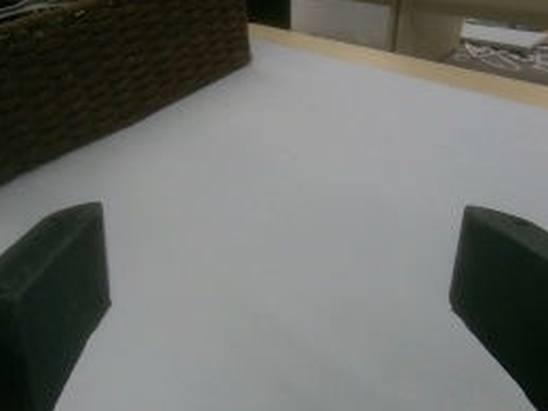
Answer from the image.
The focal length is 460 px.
Given 20 inches, is the basket seen at (53,70) nearer the camera than that?
(1) No (2) Yes
2
Check: point (279,306) nearer than 6.5 inches to camera?
(1) Yes (2) No
2
whether point (414,68) is farther from the viewer than point (281,159)
(1) No (2) Yes
2
Tell me how far into the scene point (207,17) sits, measured from the camera.
(1) 36.5 inches (2) 18.6 inches
2
What is the depth value of point (11,1)?
(1) 9.9 inches (2) 20.7 inches (3) 14.3 inches (4) 6.8 inches
2
From the basket seen at (53,70), how far is point (207,17)?
(1) 3.8 inches (2) 7.0 inches
2
Depth estimate for point (36,144), please.
(1) 9.3 inches (2) 5.8 inches (3) 14.9 inches (4) 23.9 inches
3
Tell me the distance from the viewpoint to point (334,395).
(1) 14.8 inches (2) 8.7 inches (3) 5.1 inches
2
